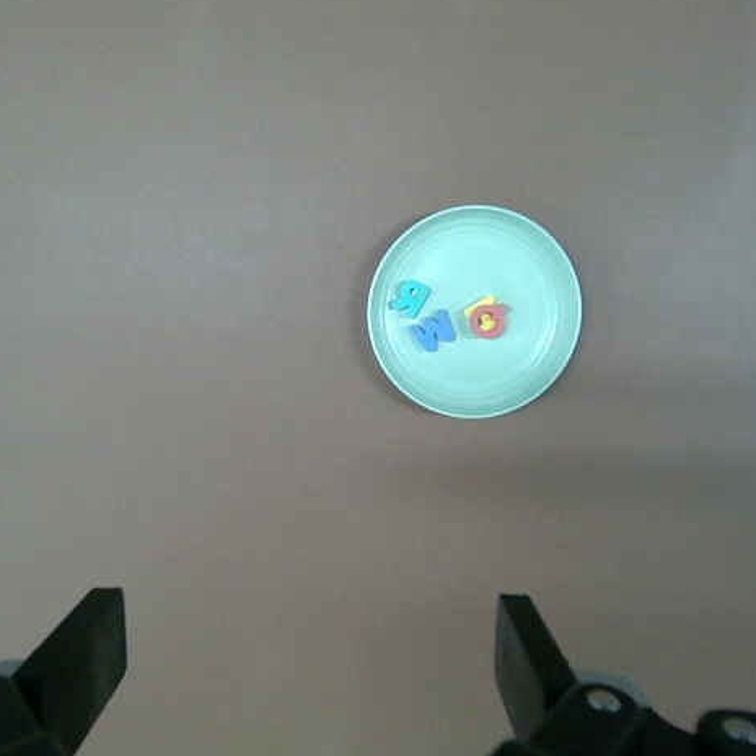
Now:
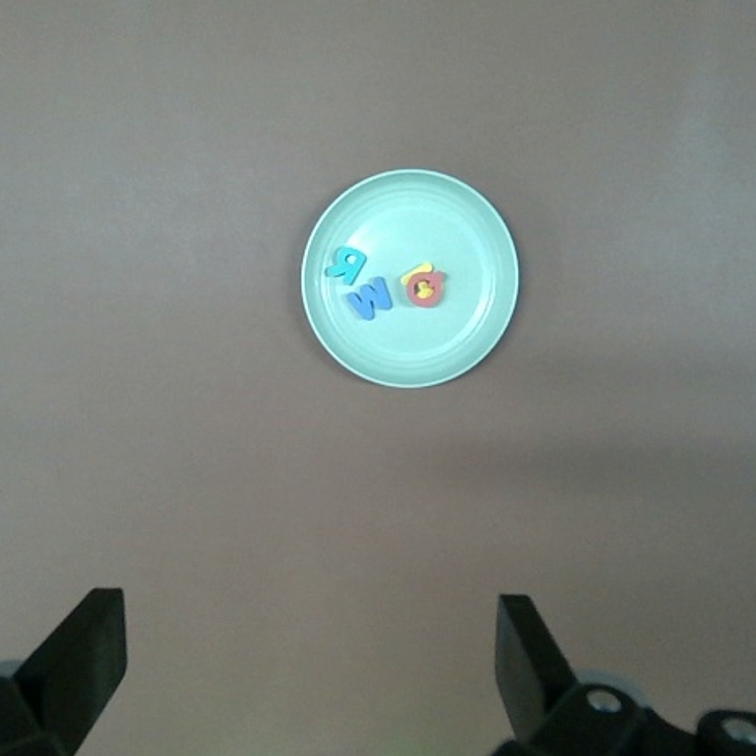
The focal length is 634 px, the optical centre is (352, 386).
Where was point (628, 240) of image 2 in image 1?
[686, 271]
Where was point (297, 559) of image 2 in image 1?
[358, 590]
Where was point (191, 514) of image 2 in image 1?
[252, 545]
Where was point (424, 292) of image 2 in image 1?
[487, 324]
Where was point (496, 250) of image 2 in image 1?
[558, 282]
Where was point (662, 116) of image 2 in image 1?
[717, 152]
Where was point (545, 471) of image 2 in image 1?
[606, 499]
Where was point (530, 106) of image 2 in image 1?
[589, 143]
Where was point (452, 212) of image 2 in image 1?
[514, 246]
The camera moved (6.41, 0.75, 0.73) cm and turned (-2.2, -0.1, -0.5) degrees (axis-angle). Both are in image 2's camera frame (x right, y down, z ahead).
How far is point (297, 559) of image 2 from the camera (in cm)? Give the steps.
Match in image 1: (358, 590)
Lens distortion: small
With the camera's turn undone = (358, 590) rotated by (2.2, 0.1, 0.5) degrees = (357, 564)
Disparity in x = 357 - 297 = 60 px
Pixels from centre = 357 - 352 = 5 px
Depth = (focal length * move right - pixels from centre * move ahead) / disparity = (634 * 6.41 - 5 * 0.73) / 60 = (4063.94 - 3.65) / 60 = 4060.29 / 60 = 67.7 cm
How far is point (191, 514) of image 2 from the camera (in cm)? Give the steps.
Match in image 1: (252, 545)
Lens distortion: small
With the camera's turn undone = (252, 545) rotated by (2.2, 0.1, 0.5) degrees = (253, 518)
Disparity in x = 253 - 191 = 62 px
Pixels from centre = 253 - 352 = -99 px
Depth = (focal length * move right - pixels from centre * move ahead) / disparity = (634 * 6.41 - (-99) * 0.73) / 62 = (4063.94 - (-72.27)) / 62 = 4136.21 / 62 = 66.7 cm
